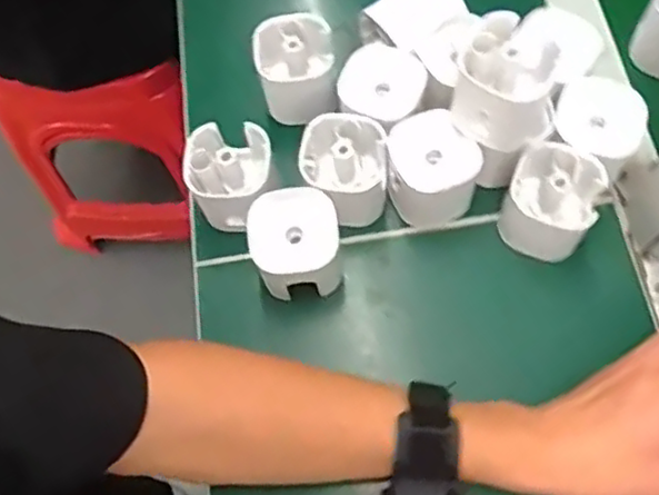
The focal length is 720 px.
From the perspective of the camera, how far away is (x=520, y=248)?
49.2 cm

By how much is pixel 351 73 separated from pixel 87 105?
0.555m

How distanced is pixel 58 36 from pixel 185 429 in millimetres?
547

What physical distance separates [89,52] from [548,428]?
25.81 inches

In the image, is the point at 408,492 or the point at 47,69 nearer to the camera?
the point at 408,492

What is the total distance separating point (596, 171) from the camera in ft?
1.458

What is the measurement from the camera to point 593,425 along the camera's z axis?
0.396 metres

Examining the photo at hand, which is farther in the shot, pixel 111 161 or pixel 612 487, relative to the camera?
pixel 111 161

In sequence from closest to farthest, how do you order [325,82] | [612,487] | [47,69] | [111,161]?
[612,487] < [325,82] < [47,69] < [111,161]

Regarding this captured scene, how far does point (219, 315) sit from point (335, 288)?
0.281 ft

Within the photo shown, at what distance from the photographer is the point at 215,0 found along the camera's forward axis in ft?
2.240

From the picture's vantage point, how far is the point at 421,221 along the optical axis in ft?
1.641

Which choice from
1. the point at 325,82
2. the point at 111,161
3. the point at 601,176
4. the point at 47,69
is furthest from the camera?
the point at 111,161

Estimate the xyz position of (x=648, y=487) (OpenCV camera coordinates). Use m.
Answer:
(0.167, 0.123, 0.386)

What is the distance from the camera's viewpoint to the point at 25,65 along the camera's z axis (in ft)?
2.689

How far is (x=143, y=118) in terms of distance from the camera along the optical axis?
3.148ft

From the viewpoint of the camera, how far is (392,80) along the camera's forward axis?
0.486 meters

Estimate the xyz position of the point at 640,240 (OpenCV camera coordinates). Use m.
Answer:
(0.213, -0.006, 0.489)

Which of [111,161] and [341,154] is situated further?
[111,161]

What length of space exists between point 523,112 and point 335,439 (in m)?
0.222

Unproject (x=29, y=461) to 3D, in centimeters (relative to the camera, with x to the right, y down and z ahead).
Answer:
(-12.7, 8.9, 31.7)

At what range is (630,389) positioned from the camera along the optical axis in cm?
40.2

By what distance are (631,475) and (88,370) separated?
0.286 m
